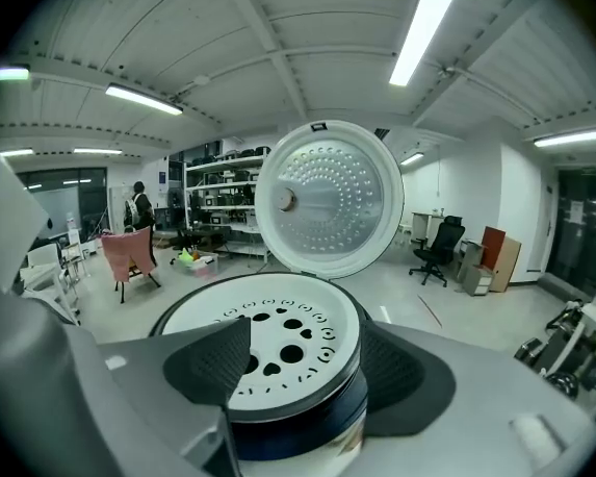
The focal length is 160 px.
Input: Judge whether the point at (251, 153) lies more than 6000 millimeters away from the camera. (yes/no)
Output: no
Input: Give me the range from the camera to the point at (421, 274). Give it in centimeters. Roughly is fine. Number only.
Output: 229
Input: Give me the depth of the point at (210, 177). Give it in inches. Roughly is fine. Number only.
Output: 117
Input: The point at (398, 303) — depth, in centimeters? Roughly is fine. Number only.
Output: 162
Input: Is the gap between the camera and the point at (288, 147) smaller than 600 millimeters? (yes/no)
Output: yes
